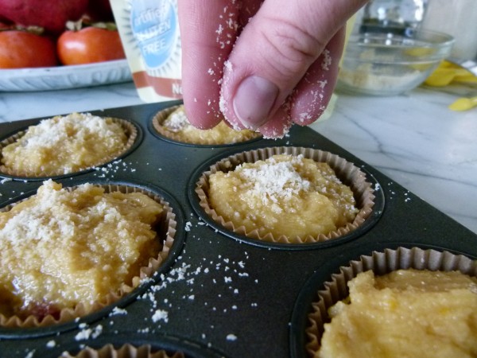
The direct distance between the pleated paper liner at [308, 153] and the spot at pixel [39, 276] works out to 4.6 inches.
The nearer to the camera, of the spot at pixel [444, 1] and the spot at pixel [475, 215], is the spot at pixel [475, 215].
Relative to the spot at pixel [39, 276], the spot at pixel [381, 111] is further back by 5.4 inches.
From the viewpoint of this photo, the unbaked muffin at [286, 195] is 9.0 inches away.
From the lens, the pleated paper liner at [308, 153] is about 10.3 inches away.
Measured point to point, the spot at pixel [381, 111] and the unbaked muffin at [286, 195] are 5.1 inches apart.
